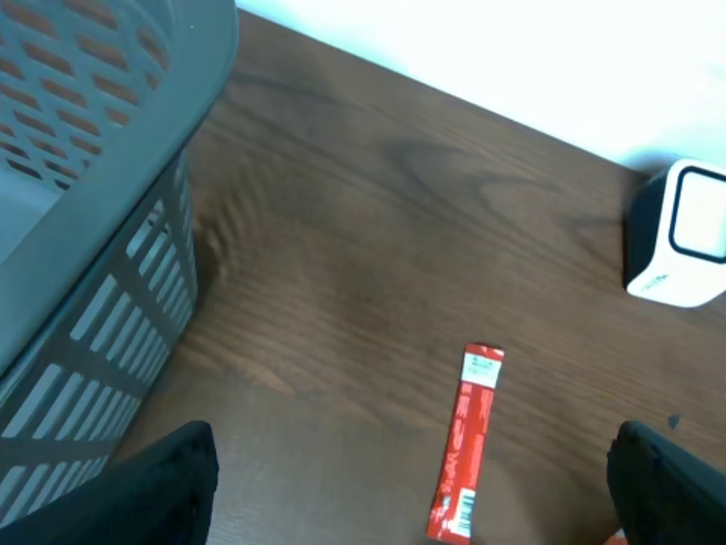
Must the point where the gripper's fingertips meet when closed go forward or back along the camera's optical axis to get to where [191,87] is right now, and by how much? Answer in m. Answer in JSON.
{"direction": "forward", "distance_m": 0.061}

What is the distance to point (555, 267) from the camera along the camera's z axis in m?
0.472

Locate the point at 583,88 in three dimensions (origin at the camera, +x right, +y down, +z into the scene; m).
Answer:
(0.220, -0.184, 0.469)

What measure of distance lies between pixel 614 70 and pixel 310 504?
0.461 m

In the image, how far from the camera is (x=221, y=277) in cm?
42.2

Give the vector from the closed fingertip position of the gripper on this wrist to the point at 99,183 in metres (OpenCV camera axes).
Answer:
(-0.080, -0.058, 0.045)

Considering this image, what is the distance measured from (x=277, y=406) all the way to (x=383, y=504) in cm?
11.1

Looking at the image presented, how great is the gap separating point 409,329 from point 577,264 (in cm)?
19.0

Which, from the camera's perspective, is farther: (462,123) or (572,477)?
(462,123)

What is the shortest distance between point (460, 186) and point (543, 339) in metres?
0.170

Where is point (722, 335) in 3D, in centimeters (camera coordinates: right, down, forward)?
(37.3, 6.5, 47.2)

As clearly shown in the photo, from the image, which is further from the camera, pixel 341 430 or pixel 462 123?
pixel 462 123

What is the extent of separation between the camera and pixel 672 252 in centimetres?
42.1

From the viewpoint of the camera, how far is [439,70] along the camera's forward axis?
1.684 ft

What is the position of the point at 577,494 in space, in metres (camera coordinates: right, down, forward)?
(0.181, 0.187, 0.396)

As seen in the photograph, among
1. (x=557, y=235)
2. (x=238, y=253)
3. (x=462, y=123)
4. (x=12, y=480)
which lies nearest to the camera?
(x=12, y=480)

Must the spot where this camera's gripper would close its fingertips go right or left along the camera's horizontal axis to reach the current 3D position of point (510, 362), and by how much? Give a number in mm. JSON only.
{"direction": "right", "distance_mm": 124}

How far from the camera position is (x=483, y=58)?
48.1 centimetres

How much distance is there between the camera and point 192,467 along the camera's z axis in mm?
89

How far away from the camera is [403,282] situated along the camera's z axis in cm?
44.3

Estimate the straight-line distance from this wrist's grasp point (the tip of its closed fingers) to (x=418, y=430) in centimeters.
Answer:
32.1

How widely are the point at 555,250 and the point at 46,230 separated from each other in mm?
442

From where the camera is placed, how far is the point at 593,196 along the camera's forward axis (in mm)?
510

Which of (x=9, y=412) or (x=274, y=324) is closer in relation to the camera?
(x=9, y=412)

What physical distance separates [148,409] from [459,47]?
0.424 meters

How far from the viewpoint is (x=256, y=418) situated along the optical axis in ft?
1.267

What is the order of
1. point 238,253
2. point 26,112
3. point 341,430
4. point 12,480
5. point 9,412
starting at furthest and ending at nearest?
point 238,253 → point 341,430 → point 26,112 → point 12,480 → point 9,412
